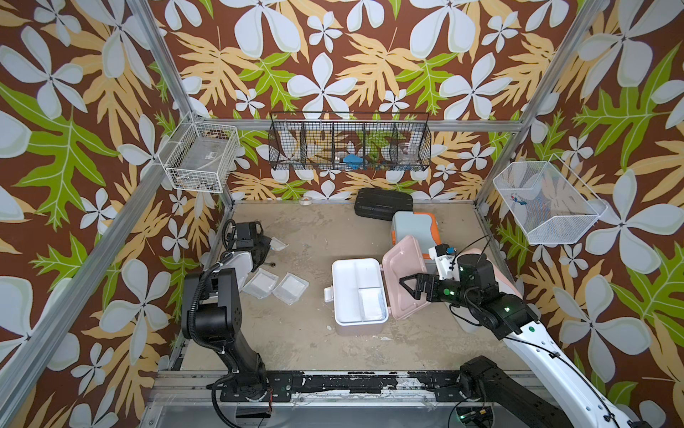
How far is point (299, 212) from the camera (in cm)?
120.3
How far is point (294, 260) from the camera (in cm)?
103.5
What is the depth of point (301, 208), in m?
1.215
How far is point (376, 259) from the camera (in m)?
0.882
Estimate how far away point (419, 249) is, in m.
0.754
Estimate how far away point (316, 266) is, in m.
1.029
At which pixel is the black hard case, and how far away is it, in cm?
(373, 203), 114.3 cm
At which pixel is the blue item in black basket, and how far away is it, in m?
(353, 161), 0.962 m
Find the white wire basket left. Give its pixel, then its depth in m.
(197, 160), 0.856 m
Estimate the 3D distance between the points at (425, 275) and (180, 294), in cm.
80.9
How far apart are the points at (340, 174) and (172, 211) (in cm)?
65.1
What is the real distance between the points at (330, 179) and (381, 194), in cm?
24.1
